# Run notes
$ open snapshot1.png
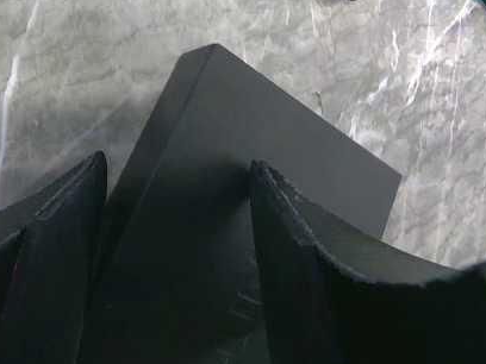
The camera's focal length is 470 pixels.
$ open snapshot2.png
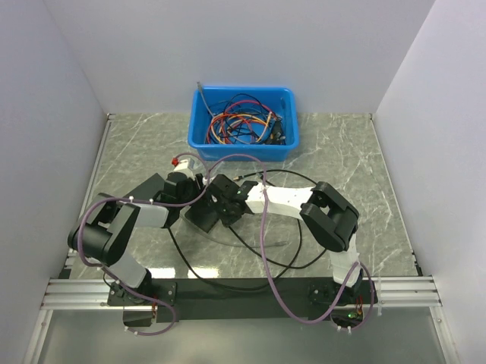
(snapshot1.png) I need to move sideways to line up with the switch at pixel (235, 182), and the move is 1.9 cm right.
